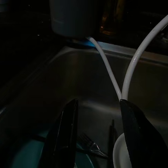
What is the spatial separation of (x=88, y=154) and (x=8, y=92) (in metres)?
0.22

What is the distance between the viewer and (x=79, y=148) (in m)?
0.31

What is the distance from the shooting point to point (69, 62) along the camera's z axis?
356 millimetres

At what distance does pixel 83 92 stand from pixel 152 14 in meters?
0.29

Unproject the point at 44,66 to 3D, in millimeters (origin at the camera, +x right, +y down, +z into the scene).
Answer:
(-81, -36, 288)

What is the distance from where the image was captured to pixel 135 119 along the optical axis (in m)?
0.08

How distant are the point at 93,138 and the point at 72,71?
0.20 meters

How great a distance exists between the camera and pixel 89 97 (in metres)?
0.44

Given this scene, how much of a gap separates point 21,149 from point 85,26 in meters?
0.28

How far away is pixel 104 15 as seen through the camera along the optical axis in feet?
1.13

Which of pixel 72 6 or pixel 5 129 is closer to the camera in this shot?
pixel 5 129

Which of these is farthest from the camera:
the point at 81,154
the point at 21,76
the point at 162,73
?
the point at 162,73

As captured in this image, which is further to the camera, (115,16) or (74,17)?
(115,16)

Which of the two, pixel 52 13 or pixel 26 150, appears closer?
pixel 26 150

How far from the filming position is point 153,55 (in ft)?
1.12

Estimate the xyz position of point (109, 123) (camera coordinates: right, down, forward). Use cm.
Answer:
(7.8, 11.9, 43.1)

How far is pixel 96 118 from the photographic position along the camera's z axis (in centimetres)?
43.7

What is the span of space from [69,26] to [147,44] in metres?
0.18

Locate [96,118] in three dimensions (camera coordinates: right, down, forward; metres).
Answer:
(0.039, 0.107, 0.437)

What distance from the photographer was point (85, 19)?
31.4 cm

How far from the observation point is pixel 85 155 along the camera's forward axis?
308 millimetres

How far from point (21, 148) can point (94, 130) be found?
23.4cm

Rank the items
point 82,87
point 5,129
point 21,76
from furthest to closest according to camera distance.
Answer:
point 82,87 > point 21,76 > point 5,129
